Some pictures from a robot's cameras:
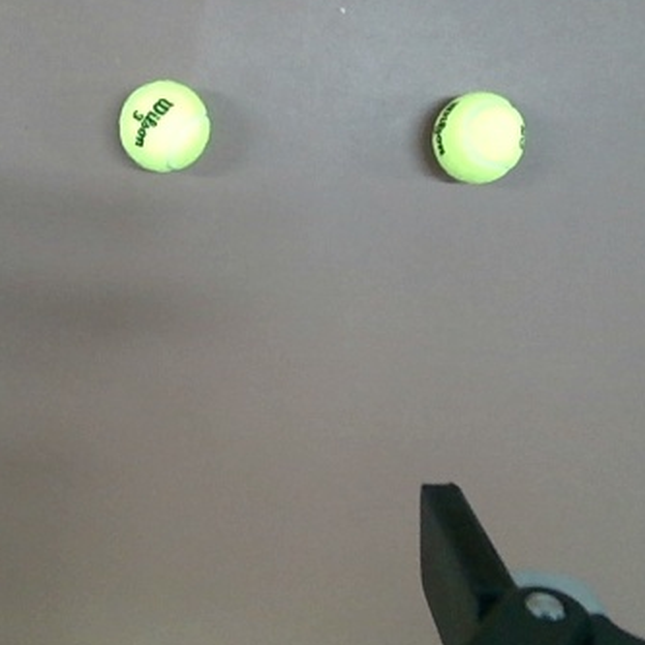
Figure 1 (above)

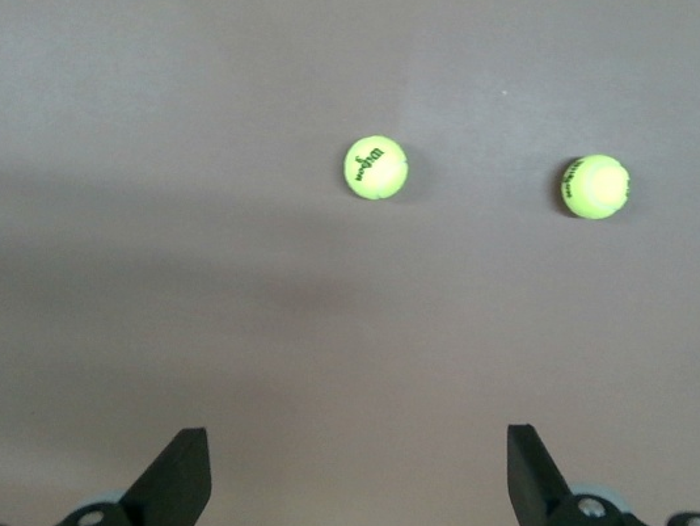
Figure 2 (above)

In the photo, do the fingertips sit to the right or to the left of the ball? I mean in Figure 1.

right

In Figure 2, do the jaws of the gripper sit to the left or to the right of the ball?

left

